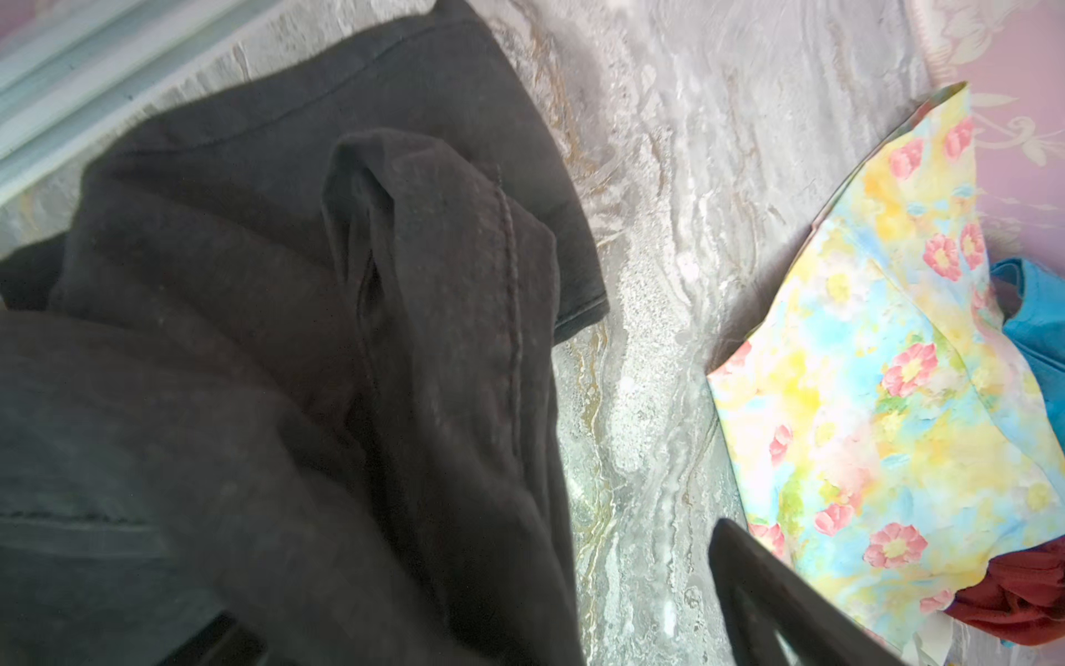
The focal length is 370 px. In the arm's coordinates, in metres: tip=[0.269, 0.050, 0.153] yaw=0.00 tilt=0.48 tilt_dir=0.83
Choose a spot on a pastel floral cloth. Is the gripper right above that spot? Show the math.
Pastel floral cloth: pixel (896, 452)
Where the gripper would land: (446, 388)
Offset right in the image ≈ 0.389 m
Offset up in the image ≈ -0.083 m
Image right, in the arm's axes = (cos(yaw), sin(yaw)) = (cos(0.00), sin(0.00)) = (1.000, 0.000)
Image up, in the arm's axes = (-sin(yaw), cos(yaw)) = (0.000, 1.000)
Move = offset right * image right + offset up * image up = 0.389 * (1.000, 0.000) + (-0.083) * (0.000, 1.000) = (0.389, -0.083) m
Target = tip + move = (0.269, 0.050) + (0.389, -0.083) = (0.658, -0.033) m
Distance to move = sqrt(0.389^2 + (-0.083)^2) = 0.398 m
Lined up (within 0.02 m)? 0.398 >= 0.02, so no
